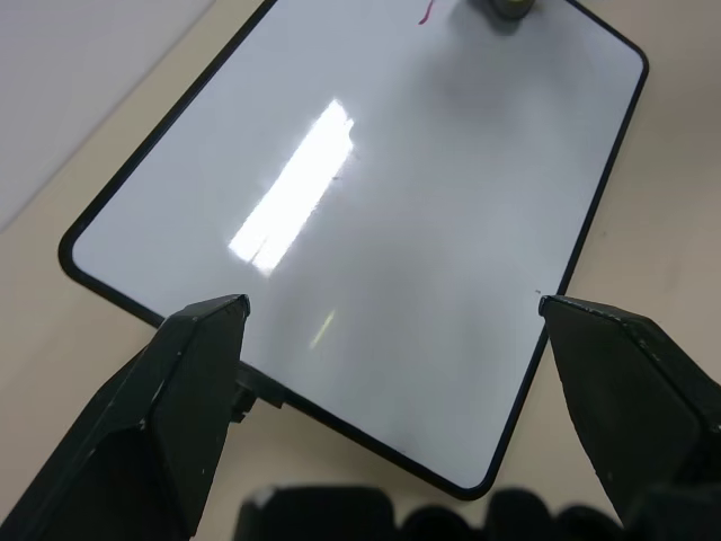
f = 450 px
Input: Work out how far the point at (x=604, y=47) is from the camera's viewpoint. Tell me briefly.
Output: Somewhere near 0.262 meters.
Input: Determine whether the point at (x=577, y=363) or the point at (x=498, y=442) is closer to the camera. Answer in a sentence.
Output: The point at (x=577, y=363) is nearer the lens.
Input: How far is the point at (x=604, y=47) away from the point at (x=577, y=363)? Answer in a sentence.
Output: The distance is about 0.252 meters.
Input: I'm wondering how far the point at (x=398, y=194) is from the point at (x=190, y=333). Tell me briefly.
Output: 0.145 meters or so.
